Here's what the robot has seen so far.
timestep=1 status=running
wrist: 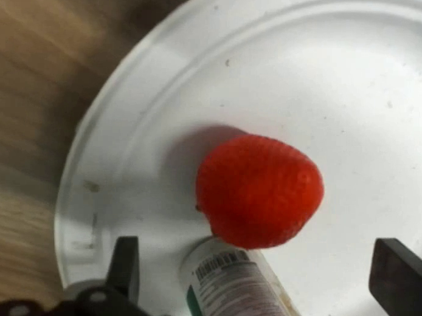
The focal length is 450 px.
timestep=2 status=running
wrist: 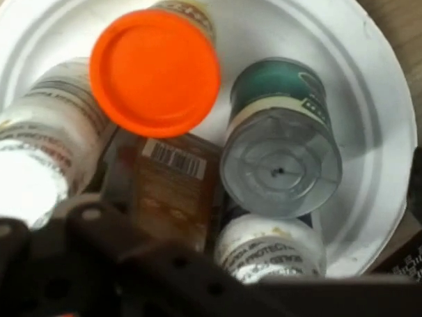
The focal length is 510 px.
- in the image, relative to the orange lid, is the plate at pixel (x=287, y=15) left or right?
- right
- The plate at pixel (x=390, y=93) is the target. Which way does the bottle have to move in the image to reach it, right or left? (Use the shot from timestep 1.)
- right
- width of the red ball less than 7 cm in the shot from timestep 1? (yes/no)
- yes
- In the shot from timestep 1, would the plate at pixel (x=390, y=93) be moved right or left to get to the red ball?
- left
